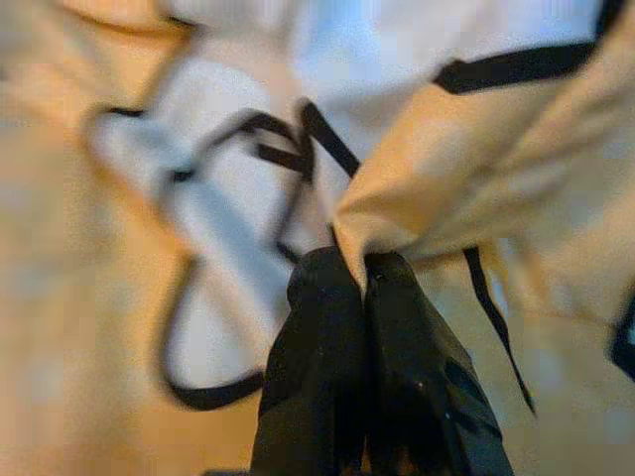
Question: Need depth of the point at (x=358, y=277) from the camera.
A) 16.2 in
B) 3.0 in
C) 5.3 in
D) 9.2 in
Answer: B) 3.0 in

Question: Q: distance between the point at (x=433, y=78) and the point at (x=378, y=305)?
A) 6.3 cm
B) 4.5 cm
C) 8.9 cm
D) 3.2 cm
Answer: B) 4.5 cm

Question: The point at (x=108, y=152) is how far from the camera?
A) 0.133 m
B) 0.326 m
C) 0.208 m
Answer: A) 0.133 m

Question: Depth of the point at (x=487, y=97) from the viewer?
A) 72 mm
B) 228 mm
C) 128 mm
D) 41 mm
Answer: A) 72 mm

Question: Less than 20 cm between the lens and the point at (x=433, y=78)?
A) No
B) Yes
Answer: B) Yes

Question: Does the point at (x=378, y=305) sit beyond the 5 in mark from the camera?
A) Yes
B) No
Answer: B) No

